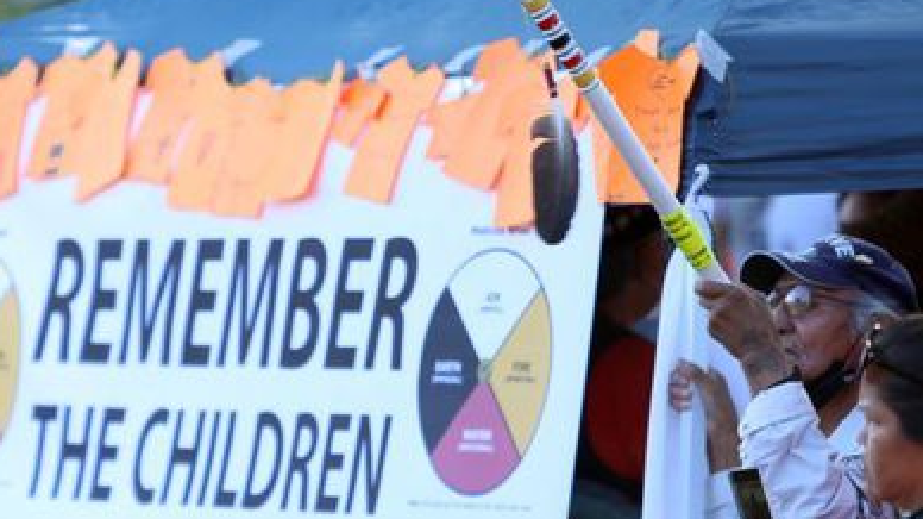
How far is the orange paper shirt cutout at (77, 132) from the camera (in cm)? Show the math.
Endpoints: (105, 45), (78, 199)
Physical size ≈ 35.0 cm
Apparent size = √((105 - 78)² + (199 - 45)²) = 156 px
Focal length ≈ 6050 px
Depth = focal length · physical size / apparent size = 6050 · 35.0 / 156 = 1357.4 cm
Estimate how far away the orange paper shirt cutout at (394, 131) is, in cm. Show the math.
Endpoints: (414, 69), (355, 197)
Physical size ≈ 28.7 cm
Apparent size = √((414 - 355)² + (197 - 69)²) = 141 px
Depth = focal length · physical size / apparent size = 6050 · 28.7 / 141 = 1231.5 cm
